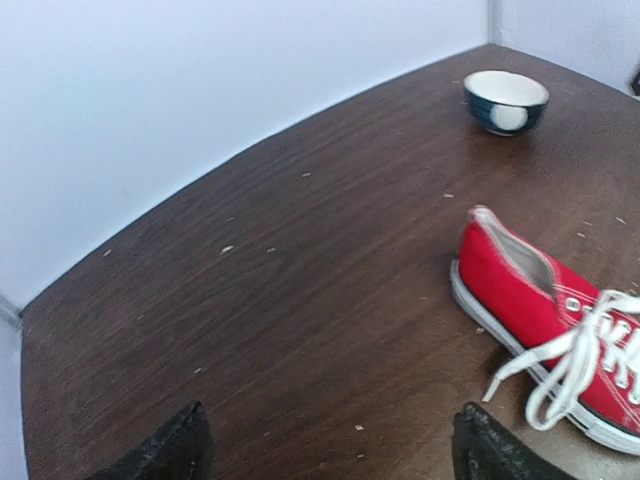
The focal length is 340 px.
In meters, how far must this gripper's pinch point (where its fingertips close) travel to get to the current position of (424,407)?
0.158

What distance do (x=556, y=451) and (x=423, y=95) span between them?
51.9 centimetres

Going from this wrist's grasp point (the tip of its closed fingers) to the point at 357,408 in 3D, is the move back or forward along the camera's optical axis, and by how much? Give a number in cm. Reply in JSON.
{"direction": "forward", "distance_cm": 13.9}

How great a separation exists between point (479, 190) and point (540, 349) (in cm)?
20.7

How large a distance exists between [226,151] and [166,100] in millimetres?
132

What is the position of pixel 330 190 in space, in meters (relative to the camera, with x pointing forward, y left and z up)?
(0.393, -0.002, 0.070)

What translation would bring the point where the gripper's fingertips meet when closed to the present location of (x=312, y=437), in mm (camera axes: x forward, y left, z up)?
(131, 13, -86)

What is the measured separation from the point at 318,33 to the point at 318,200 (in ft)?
0.982

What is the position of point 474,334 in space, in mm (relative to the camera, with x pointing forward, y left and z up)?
(247, -117, -67)

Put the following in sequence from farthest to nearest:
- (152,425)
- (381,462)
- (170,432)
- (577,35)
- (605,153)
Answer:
(577,35) > (605,153) > (152,425) > (381,462) > (170,432)

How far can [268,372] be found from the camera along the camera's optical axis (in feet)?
0.869

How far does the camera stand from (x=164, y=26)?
1.115ft

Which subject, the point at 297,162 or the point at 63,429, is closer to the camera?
the point at 63,429

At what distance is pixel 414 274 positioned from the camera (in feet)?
0.971

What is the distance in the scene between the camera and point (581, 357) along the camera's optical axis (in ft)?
0.558

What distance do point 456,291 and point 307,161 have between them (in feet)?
0.890

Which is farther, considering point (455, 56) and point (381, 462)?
point (455, 56)

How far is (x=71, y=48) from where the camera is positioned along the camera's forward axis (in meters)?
0.284

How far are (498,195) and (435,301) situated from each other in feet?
0.498

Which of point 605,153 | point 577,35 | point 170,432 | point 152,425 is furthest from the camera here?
point 577,35

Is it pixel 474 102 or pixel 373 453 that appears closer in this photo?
pixel 373 453

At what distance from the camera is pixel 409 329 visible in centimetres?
26.4

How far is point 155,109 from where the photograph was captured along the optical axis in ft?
1.319

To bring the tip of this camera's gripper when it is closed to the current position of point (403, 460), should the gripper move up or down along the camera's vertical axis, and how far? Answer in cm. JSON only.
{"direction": "down", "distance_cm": 9.4}

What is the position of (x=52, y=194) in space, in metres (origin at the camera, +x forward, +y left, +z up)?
(0.370, 0.398, 0.080)

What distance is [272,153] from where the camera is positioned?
1.558 feet

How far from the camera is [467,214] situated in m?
0.327
